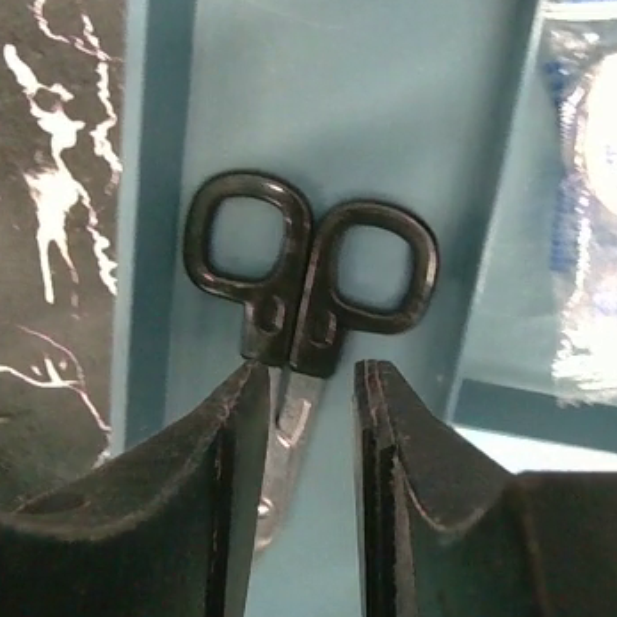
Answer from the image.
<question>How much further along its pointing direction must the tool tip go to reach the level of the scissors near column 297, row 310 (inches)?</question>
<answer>About 1 inch.</answer>
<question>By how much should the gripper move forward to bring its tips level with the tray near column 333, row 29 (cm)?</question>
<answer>About 6 centimeters.</answer>
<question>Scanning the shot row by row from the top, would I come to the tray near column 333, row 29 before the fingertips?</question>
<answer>Yes.</answer>
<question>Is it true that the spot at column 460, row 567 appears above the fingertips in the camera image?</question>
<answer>No.</answer>
